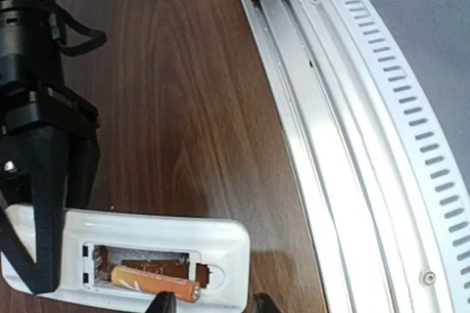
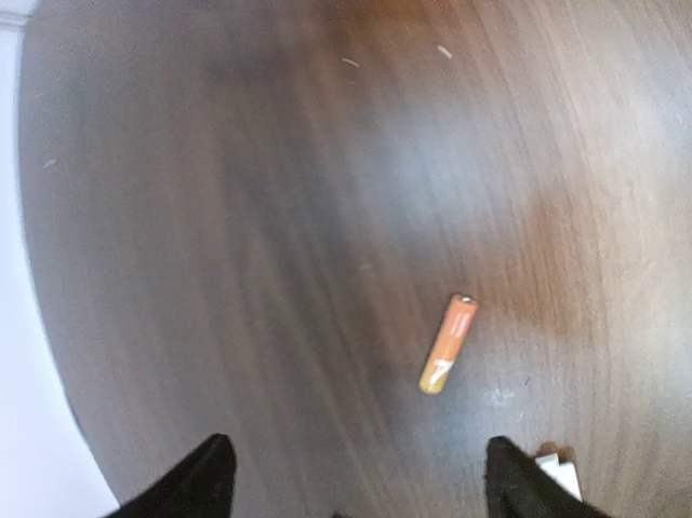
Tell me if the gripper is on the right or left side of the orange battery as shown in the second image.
left
